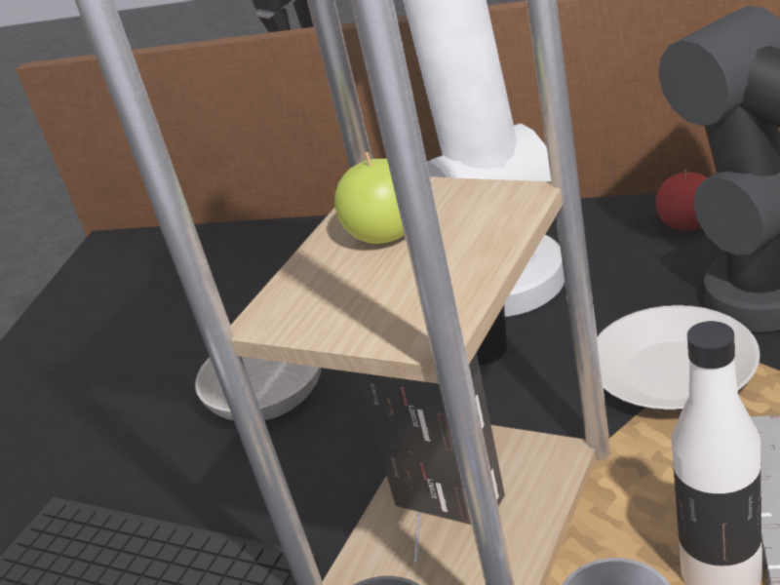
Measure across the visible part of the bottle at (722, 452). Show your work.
Actual size ≈ 5.8 cm
Endpoints: (673, 454), (760, 452)
Size in the image = sqrt((760 - 673)^2 + (454 - 452)^2) = 87 px
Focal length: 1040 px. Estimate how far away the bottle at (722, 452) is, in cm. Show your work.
Distance = focal length * actual size / size in the image = 1040 * 5.8 / 87 = 69.3 cm
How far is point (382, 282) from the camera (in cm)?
72.5
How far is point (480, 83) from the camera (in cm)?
103.6
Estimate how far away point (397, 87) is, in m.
0.519
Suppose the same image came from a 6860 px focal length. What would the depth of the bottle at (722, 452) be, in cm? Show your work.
Distance = focal length * actual size / size in the image = 6860 * 5.8 / 87 = 457.3 cm
